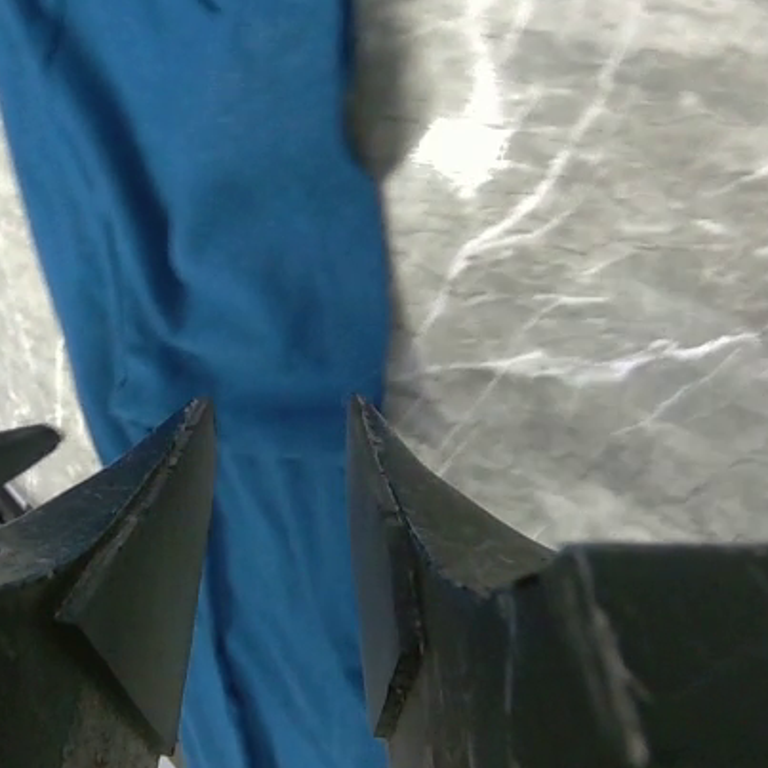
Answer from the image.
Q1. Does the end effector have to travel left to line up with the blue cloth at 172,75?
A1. yep

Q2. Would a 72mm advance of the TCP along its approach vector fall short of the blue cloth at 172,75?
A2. yep

